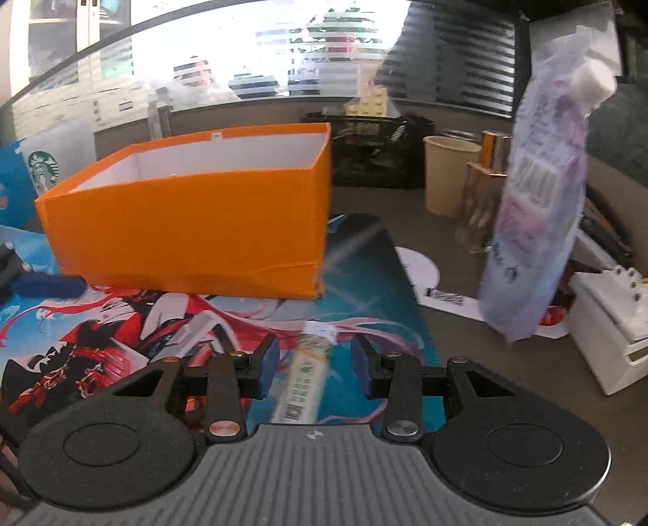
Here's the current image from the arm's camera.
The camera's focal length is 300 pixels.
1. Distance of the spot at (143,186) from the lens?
19 cm
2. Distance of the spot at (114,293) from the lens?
25 cm
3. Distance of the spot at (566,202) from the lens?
12 cm
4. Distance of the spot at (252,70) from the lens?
45 cm
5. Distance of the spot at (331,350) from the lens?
19 cm
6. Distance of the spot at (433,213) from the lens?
37 cm
